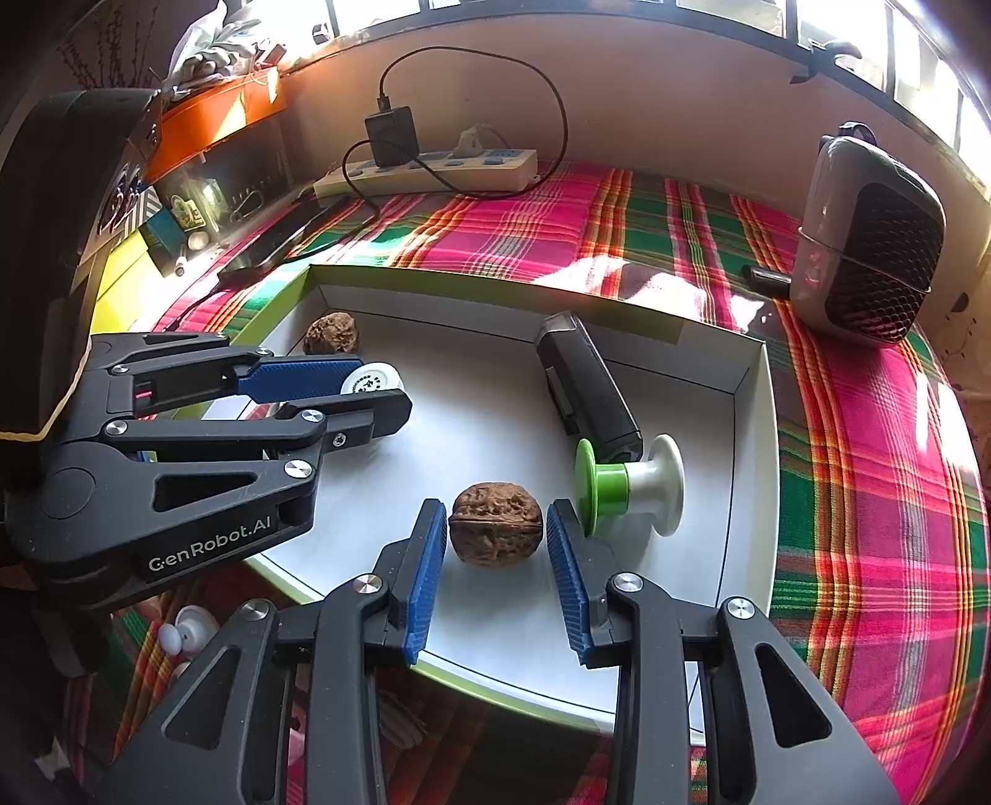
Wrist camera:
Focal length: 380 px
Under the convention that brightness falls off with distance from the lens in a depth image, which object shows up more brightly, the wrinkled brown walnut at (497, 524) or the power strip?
The wrinkled brown walnut
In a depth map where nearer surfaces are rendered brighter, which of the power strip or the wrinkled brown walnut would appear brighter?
The wrinkled brown walnut
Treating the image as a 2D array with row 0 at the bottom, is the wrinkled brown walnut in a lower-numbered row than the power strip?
Yes
